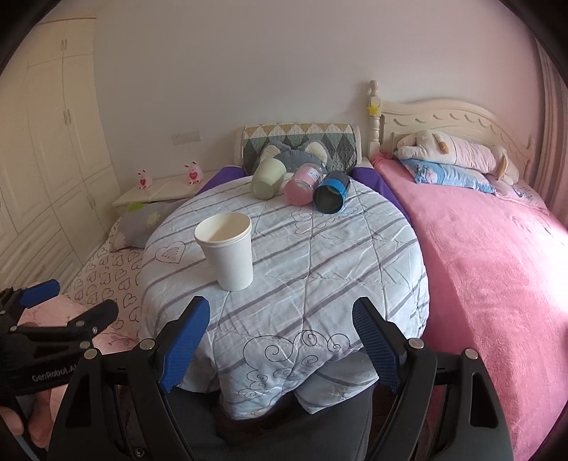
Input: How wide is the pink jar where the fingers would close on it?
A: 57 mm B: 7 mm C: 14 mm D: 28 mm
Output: A: 57 mm
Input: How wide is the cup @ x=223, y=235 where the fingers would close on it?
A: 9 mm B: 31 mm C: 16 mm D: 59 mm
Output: D: 59 mm
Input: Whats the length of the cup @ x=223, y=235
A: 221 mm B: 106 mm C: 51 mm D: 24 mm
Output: B: 106 mm
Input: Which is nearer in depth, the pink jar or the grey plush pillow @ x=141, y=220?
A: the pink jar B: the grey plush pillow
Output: A: the pink jar
